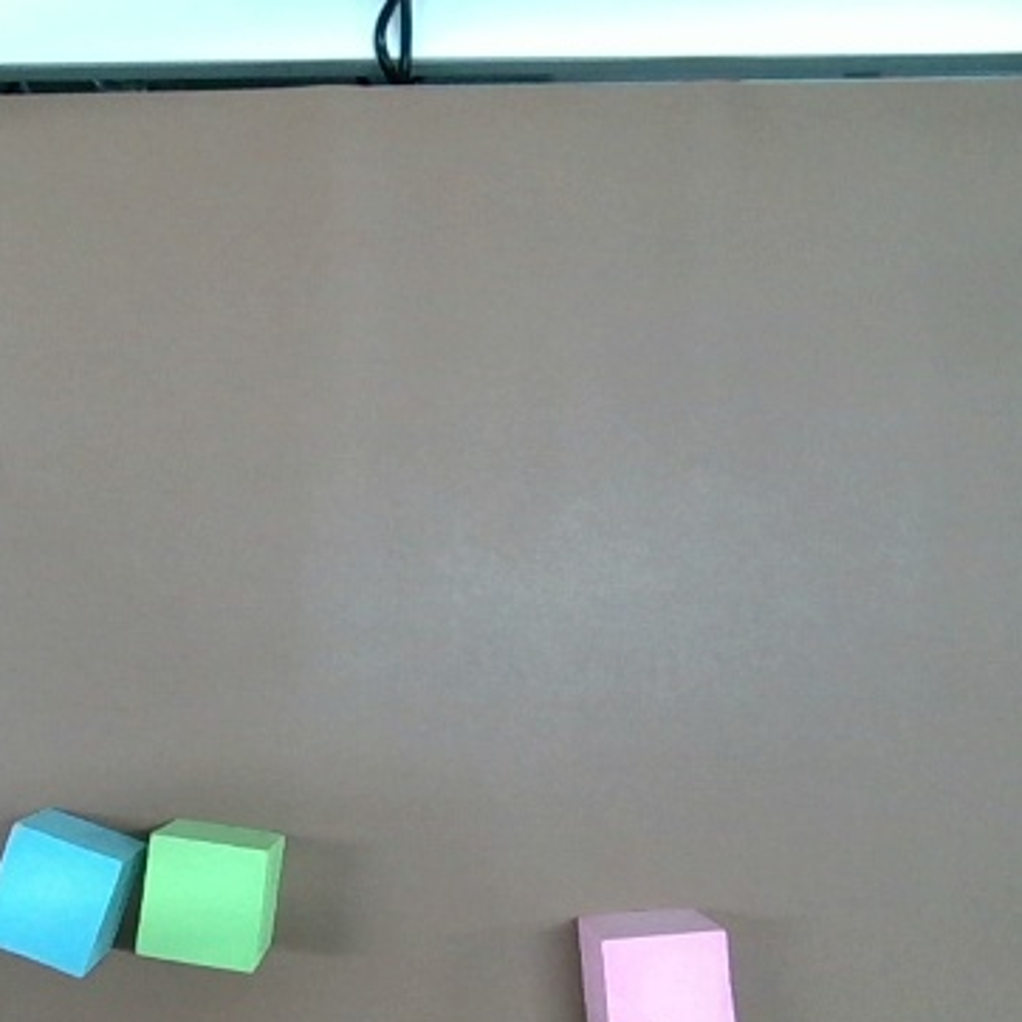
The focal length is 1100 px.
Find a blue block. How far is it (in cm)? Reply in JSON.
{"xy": [63, 876], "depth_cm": 53.7}
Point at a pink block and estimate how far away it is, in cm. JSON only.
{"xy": [653, 966], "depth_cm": 53.1}
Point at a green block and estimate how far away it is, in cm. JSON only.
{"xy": [207, 873], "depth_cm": 53.4}
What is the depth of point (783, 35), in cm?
59.0
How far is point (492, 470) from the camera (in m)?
0.597
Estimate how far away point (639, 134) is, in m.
0.598
